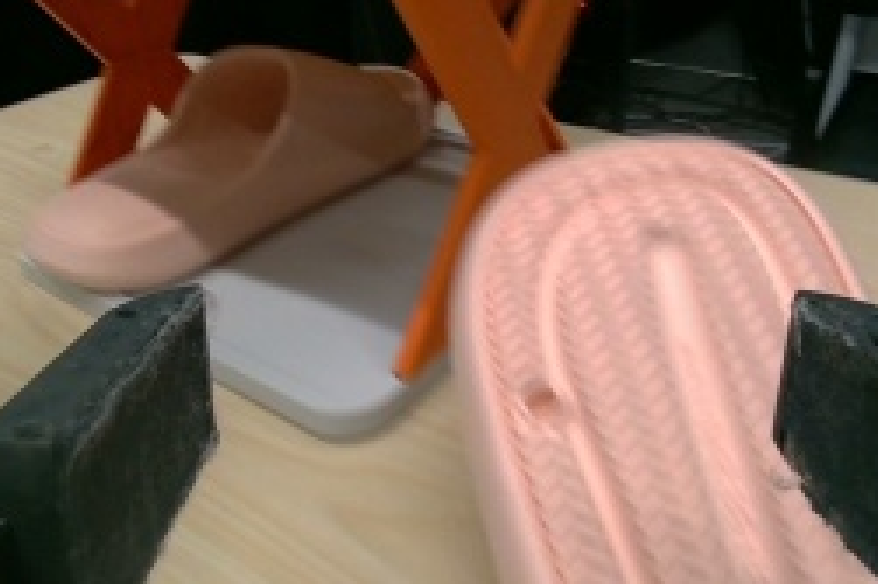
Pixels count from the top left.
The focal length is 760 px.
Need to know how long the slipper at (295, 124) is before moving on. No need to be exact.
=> 228 mm
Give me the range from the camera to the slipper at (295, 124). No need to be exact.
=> 388 mm
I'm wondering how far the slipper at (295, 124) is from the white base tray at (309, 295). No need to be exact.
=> 99 mm
